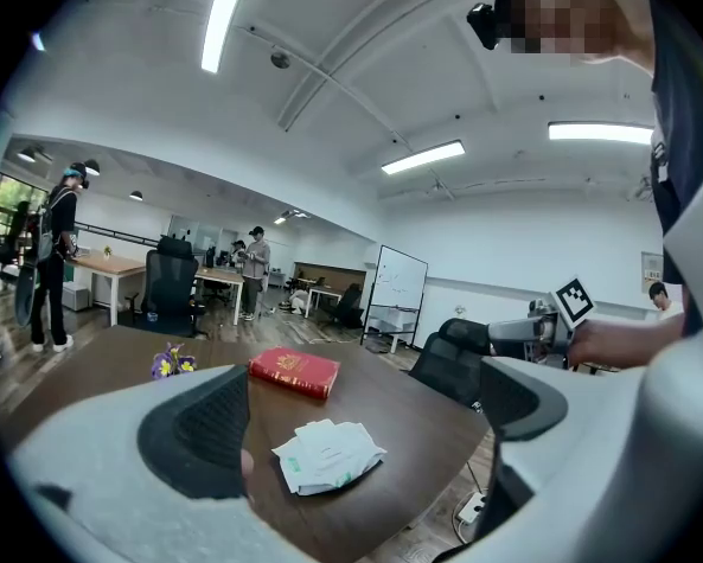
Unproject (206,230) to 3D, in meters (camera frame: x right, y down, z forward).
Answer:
(-4.210, -1.445, 4.384)

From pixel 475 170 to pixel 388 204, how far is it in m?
2.21

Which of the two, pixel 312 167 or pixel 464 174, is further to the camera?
pixel 312 167

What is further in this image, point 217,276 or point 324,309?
point 324,309

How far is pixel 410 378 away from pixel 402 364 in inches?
86.36

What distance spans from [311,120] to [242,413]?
3606 mm

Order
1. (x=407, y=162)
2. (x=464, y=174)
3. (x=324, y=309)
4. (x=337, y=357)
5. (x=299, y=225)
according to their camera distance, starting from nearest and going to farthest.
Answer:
(x=337, y=357) < (x=407, y=162) < (x=464, y=174) < (x=324, y=309) < (x=299, y=225)

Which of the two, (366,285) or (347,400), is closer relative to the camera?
(347,400)

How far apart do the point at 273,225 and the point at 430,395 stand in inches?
242.28

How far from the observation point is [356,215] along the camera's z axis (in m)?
3.74

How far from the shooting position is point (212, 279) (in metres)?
2.48

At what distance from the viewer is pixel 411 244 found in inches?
143.87

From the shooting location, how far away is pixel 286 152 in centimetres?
265.9

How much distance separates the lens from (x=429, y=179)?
294.1 cm

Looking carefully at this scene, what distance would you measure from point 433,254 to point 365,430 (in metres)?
3.40

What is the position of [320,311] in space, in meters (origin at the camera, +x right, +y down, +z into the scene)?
(-0.804, 0.771, 4.615)

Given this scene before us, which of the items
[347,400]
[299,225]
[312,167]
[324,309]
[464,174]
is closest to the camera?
[347,400]

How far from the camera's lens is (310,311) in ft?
15.13

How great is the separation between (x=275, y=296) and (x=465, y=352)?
576.4 cm

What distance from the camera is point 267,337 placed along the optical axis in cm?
264.5

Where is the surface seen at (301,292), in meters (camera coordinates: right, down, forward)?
(-1.288, 0.276, 4.576)

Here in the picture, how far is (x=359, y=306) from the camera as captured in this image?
4347 millimetres

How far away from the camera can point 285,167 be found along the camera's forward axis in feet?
8.89
